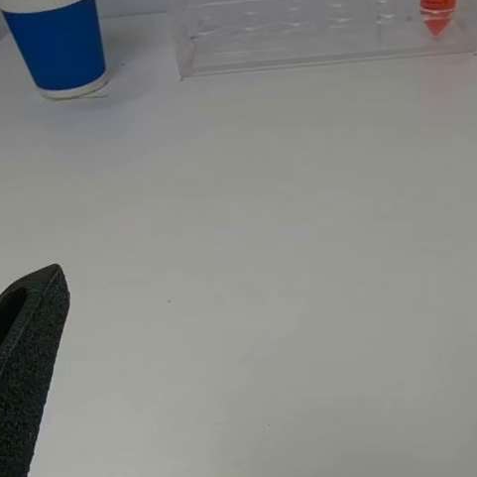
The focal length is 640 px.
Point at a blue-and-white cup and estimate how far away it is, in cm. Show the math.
Pixel: (46, 4)
Edge pixels: (13, 35), (97, 17)
Apparent size = sqrt((97 - 13)**2 + (35 - 17)**2) = 86 px
Actual size ~ 6.4 cm
Depth = focal length * actual size / apparent size = 640 * 6.4 / 86 = 47.6 cm
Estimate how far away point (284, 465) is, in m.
0.24
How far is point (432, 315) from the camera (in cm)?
29.4
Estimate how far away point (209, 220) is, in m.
0.37
